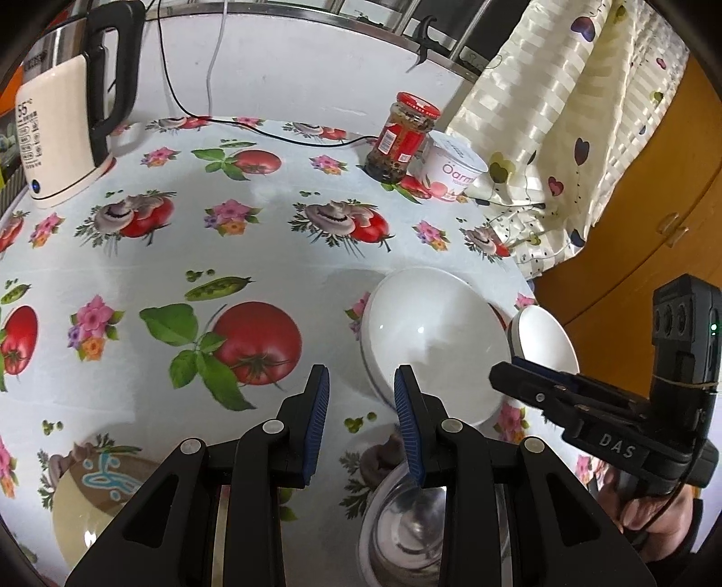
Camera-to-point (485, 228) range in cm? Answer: Approximately 42.4 centimeters
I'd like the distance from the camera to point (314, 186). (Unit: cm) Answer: Approximately 32.0 centimeters
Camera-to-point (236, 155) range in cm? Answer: Approximately 30.5 centimeters
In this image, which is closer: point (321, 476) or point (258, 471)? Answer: Point (258, 471)
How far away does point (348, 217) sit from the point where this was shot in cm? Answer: Approximately 30.6 centimeters
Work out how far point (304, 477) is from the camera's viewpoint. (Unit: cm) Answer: Approximately 6.6 centimeters
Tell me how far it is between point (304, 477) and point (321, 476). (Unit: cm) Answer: Approximately 11.2 centimeters
